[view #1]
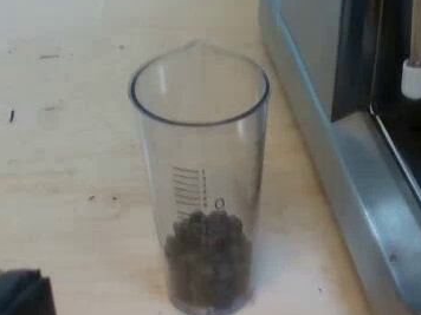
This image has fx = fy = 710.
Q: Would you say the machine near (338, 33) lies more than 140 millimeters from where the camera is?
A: Yes.
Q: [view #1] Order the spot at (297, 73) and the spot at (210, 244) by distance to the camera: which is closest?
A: The spot at (210, 244).
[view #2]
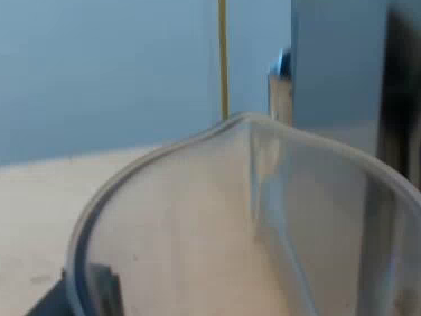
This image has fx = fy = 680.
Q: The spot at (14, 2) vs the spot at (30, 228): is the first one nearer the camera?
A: No.
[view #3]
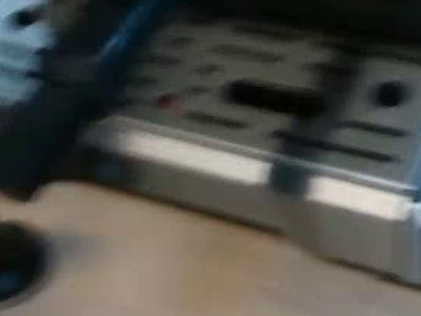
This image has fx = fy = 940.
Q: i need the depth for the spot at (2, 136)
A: 351 millimeters.
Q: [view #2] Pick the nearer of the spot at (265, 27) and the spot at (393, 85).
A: The spot at (393, 85).
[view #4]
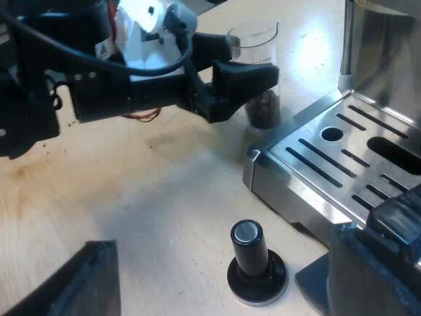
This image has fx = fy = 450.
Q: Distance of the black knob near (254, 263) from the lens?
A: 347 millimeters.
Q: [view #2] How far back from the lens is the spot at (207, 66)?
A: 1053 millimeters.
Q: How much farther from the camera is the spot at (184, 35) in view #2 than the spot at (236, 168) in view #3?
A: 570 millimeters.
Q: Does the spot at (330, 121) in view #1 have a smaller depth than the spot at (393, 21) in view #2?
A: No.
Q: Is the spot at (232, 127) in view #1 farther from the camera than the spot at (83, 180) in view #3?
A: No.
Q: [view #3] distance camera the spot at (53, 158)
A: 350 millimeters.
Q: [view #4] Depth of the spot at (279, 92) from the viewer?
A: 502 millimeters.
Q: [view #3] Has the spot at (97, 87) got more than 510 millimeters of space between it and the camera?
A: No.
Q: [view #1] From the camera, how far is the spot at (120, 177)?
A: 398 millimeters.
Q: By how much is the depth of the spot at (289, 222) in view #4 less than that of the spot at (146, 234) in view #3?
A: 107 millimeters.
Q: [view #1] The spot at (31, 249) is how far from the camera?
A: 359 millimeters.
